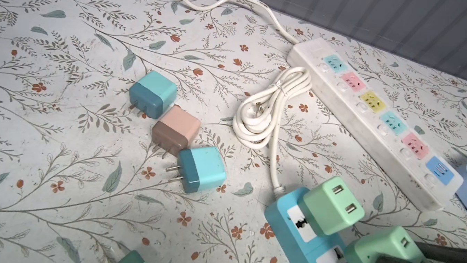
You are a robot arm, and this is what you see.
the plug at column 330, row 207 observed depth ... 20.8 centimeters
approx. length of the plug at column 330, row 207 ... 5.9 centimeters
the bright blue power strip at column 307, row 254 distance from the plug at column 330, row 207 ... 5.1 centimeters
